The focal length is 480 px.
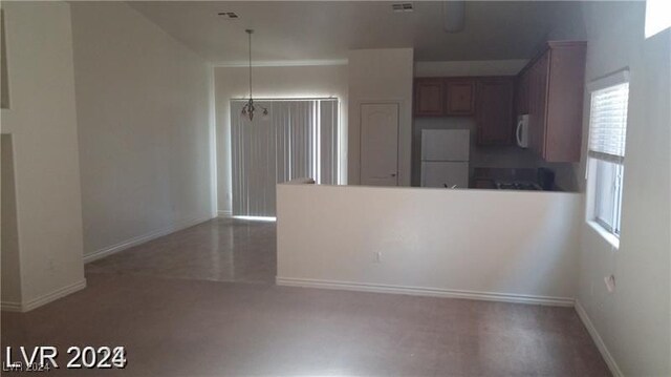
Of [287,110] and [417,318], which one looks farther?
[287,110]

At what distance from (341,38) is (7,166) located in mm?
4207

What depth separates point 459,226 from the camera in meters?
4.26

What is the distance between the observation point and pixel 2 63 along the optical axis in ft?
12.1

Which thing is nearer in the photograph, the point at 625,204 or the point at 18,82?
the point at 625,204

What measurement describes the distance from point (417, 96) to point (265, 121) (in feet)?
8.54

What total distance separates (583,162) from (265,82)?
553 centimetres

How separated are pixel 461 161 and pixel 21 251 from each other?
209 inches

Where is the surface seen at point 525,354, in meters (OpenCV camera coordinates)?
(1.26, 1.10, 3.22)

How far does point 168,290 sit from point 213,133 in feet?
14.5

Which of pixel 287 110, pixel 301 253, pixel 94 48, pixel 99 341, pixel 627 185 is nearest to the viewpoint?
pixel 627 185

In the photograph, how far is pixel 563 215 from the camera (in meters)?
4.03

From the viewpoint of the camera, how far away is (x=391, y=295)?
14.5 ft

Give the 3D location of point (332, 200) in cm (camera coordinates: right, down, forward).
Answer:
(-2, 11, 453)

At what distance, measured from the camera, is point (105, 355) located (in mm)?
3217

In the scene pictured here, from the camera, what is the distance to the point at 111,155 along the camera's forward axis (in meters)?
5.98

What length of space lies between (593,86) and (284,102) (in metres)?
5.31

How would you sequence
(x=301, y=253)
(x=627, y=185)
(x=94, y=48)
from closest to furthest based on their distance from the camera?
(x=627, y=185) → (x=301, y=253) → (x=94, y=48)

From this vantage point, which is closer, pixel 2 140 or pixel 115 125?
pixel 2 140

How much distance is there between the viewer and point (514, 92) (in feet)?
22.4

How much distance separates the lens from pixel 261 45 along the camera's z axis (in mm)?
7090

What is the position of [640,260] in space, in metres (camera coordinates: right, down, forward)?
(1.60, 0.38, 2.55)

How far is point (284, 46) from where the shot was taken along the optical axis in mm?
7043
